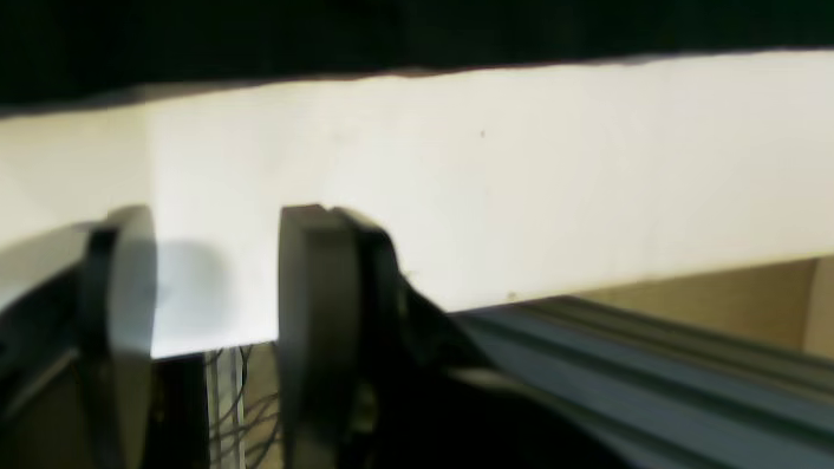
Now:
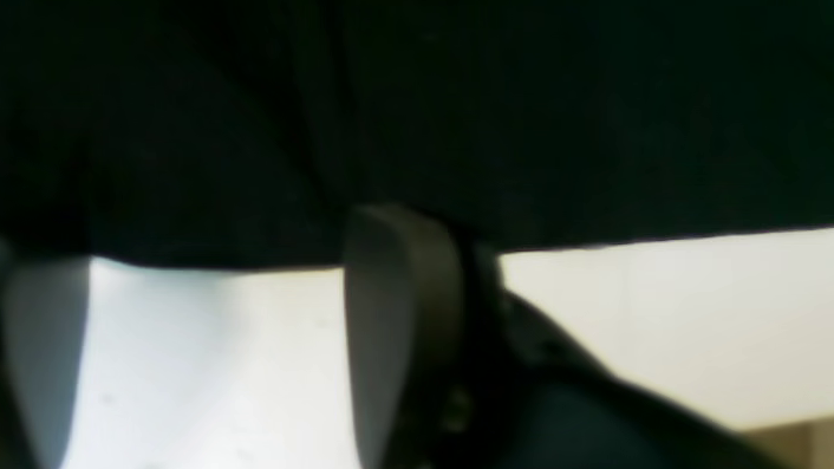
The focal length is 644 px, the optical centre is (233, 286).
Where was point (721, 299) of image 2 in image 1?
[748, 124]
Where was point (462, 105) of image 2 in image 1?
out of view
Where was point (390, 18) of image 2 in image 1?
out of view
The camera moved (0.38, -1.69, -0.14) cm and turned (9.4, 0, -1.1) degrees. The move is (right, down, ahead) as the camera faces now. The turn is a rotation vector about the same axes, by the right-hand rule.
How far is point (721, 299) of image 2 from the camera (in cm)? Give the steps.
Same point in image 1: (748, 124)
Lens distortion: small
Corrected for the turn = (748, 124) rotated by (-9.4, 0, 1.1) degrees = (737, 242)
Shift in y = 242 − 299 = -57 px
Pixels from centre = 242 − 286 = -44 px
Depth = (focal length × move down − pixels from centre × move ahead) / shift = (644 × (-1.69) − (-44) × (-0.14)) / (-57) = (-1088.36 − 6.16) / (-57) = -1094.52 / (-57) = 19.2 cm
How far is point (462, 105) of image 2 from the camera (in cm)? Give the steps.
Same point in image 1: out of view, so can't triangulate
Estimated depth ≈ 14.6 cm
